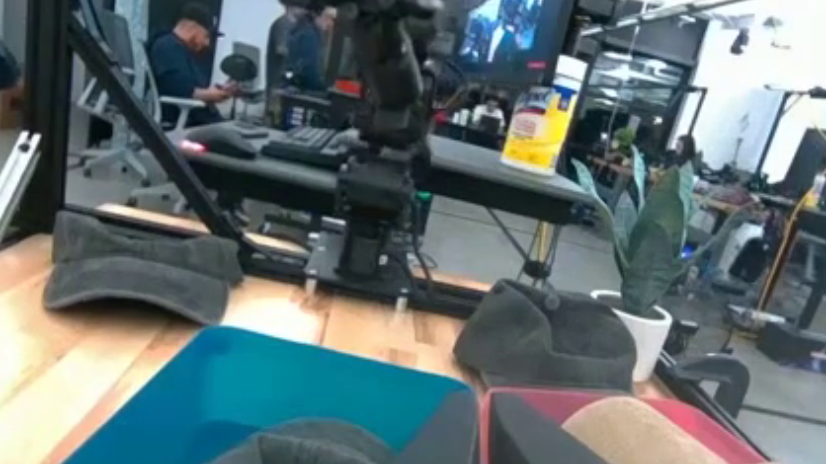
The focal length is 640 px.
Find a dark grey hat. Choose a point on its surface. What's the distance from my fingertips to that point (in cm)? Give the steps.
Where the fingertips would meet: pixel (486, 420), depth ≈ 10.9 cm
Dark grey hat: pixel (168, 273), depth ≈ 58.0 cm
Ahead = object depth - fingertip depth = 58.0 - 10.9 = 47.1 cm
Right of the fingertips ≈ -24.2 cm
Down from the fingertips ≈ -5.3 cm
Total distance = √(ahead² + right² + down²) = √(47.1² + (-24.2)² + (-5.3)²) = 53.2 cm
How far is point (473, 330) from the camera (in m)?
0.627
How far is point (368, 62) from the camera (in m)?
0.628
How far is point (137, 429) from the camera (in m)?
0.345
